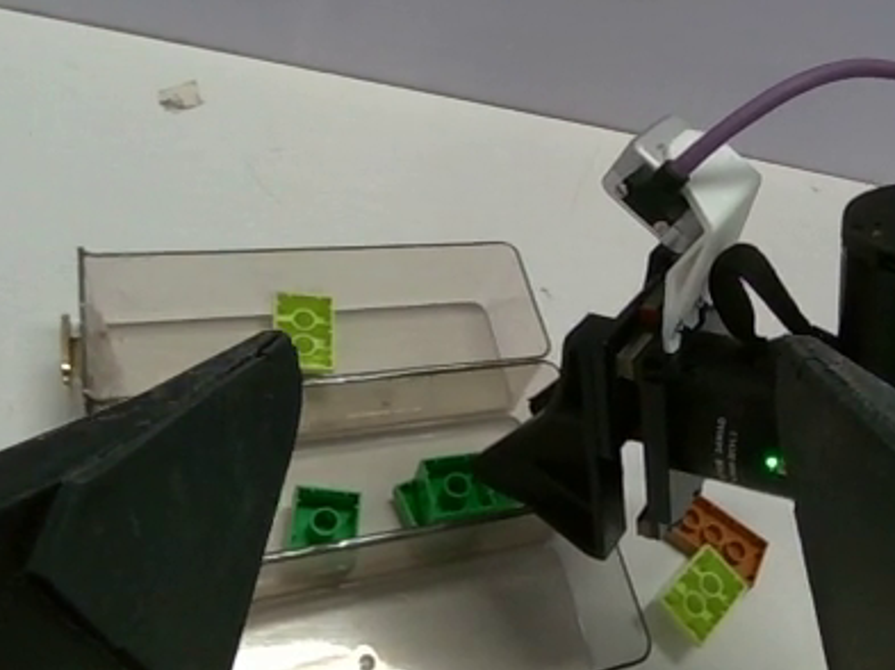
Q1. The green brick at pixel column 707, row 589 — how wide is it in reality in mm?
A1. 31

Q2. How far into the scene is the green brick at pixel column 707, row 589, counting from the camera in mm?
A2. 483

